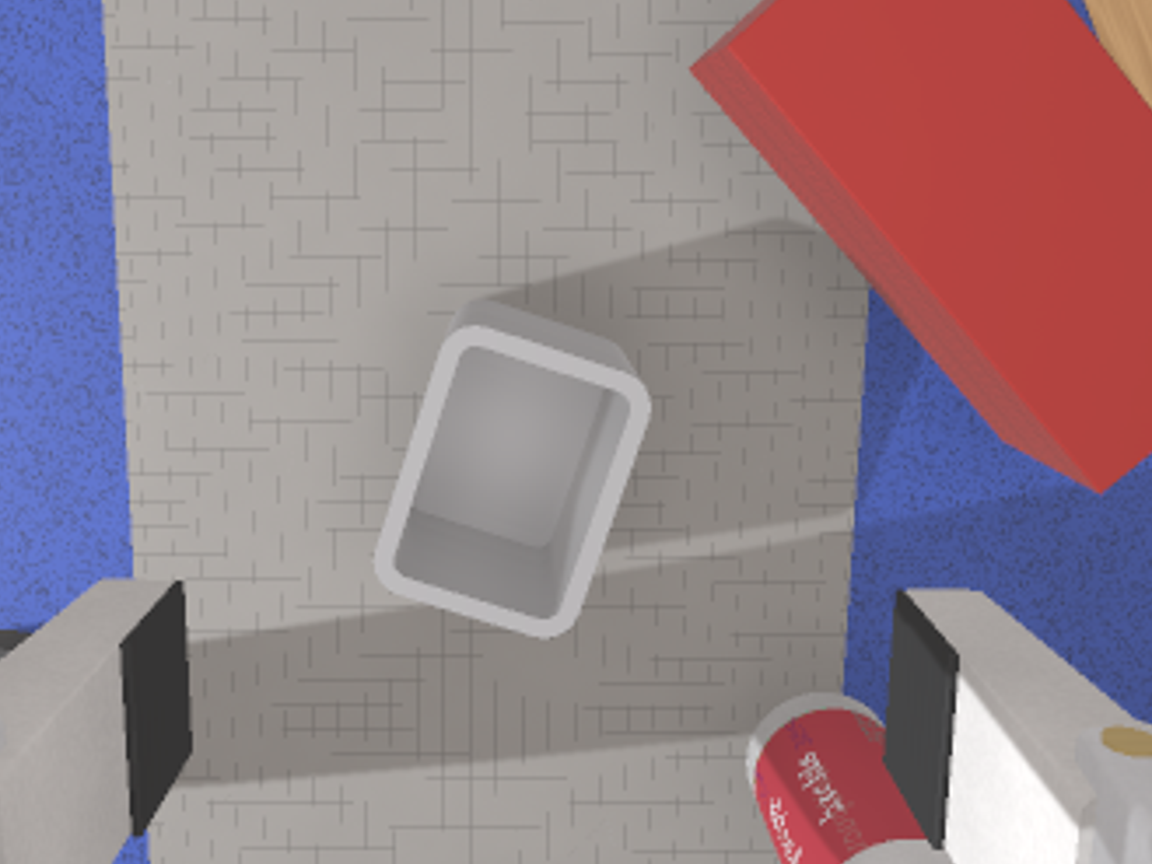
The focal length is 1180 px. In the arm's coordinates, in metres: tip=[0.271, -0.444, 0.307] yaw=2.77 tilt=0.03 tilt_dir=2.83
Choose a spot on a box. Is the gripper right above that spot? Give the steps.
Box: at (999, 180)
Going straight down, the gripper lands at: (517, 330)
Error right in the picture: about 0.150 m
Error up in the picture: about 0.058 m
Picture right, in the arm's axes = (cos(yaw), sin(yaw)) = (cos(2.77), sin(2.77)) = (-0.932, 0.363)
Picture up, in the arm's axes = (-sin(yaw), cos(yaw)) = (-0.363, -0.932)
Move = error right * picture right + error up * picture up = 0.150 * (-0.932, 0.363) + 0.058 * (-0.363, -0.932) = (-0.161, 0.000) m
Goal = tip + move = (0.271, -0.444) + (-0.161, 0.000) = (0.110, -0.444) m
Distance to move = sqrt((-0.161)^2 + 0.000^2) = 0.161 m
Lined up (within 0.02 m)? 0.161 >= 0.02, so no
